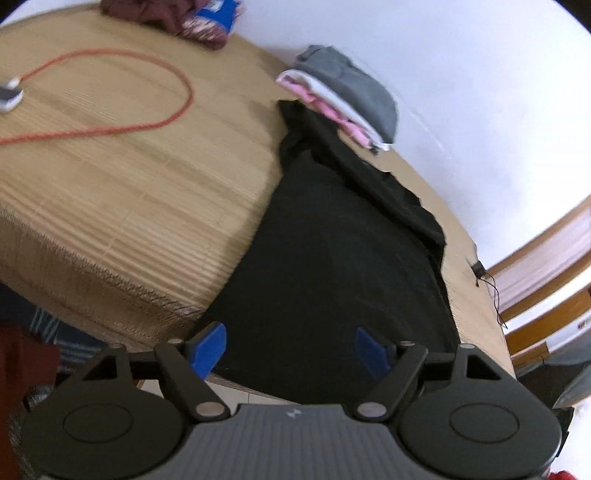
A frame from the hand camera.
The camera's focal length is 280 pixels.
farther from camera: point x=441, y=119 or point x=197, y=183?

Point x=441, y=119 lies farther out.

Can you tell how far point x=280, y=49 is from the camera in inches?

About 25.9 inches.

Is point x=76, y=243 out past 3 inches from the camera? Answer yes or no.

yes

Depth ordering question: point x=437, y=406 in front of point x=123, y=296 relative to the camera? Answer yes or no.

yes

